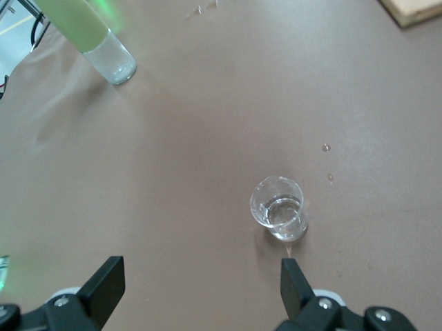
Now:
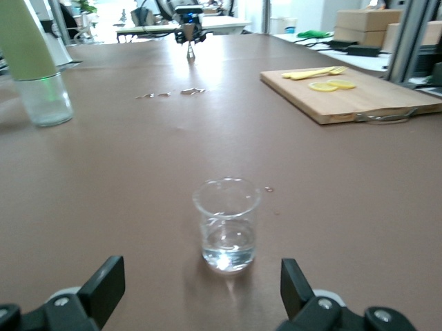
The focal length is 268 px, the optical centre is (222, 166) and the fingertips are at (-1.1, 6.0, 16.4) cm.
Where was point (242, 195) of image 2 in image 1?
[285, 186]
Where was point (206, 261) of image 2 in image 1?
[269, 231]
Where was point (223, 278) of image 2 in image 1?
[283, 244]
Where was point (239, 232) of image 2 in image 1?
[289, 209]
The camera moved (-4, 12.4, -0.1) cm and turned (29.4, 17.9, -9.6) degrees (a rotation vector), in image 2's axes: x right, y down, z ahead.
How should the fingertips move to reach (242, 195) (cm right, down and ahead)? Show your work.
Match in image 1: (285, 186)
Lens distortion: small
Corrected for the turn = (285, 186) rotated by (-29.4, -17.9, 9.6) degrees = (184, 348)
Disparity in y = 348 − 195 = 153 px
Pixels from centre = 348 − 166 = 182 px
Depth = (focal length × move down − pixels from centre × move ahead) ÷ disparity = (268 × 12.4 − 182 × (-0.1)) ÷ 153 = (3323.2 − (-18.2)) ÷ 153 = 3341.4 ÷ 153 = 21.8 cm
Right of the camera = (x − centre x) × depth ÷ focal length = (242 − 222) × 21.8 ÷ 268 = 1.6 cm
Down from the camera = (y − centre y) × depth ÷ focal length = (195 − 166) × 21.8 ÷ 268 = 2.4 cm
From the fingertips = (right, down, depth) − fingertips = (1.6, 2.4, 21.8) − (-1.1, 6.0, 16.4) = (2.7, -3.6, 5.4) cm
If I closed now, would that point be between the fingertips? no
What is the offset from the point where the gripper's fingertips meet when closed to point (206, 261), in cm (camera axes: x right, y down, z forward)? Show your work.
Match in image 1: (269, 231)
Lens distortion: small
Corrected for the turn = (269, 231) rotated by (-29.4, -17.9, 9.6) degrees = (154, 419)
Disparity in y = 419 − 261 = 158 px
Pixels from centre = 419 − 166 = 253 px
Depth = (focal length × move down − pixels from centre × move ahead) ÷ disparity = (268 × 12.4 − 253 × (-0.1)) ÷ 158 = (3323.2 − (-25.3)) ÷ 158 = 3348.5 ÷ 158 = 21.2 cm
Right of the camera = (x − centre x) × depth ÷ focal length = (206 − 222) × 21.2 ÷ 268 = -1.3 cm
Down from the camera = (y − centre y) × depth ÷ focal length = (261 − 166) × 21.2 ÷ 268 = 7.5 cm
From the fingertips = (right, down, depth) − fingertips = (-1.3, 7.5, 21.2) − (-1.1, 6.0, 16.4) = (-0.2, 1.5, 4.8) cm
If I closed now, would that point be between the fingertips? no
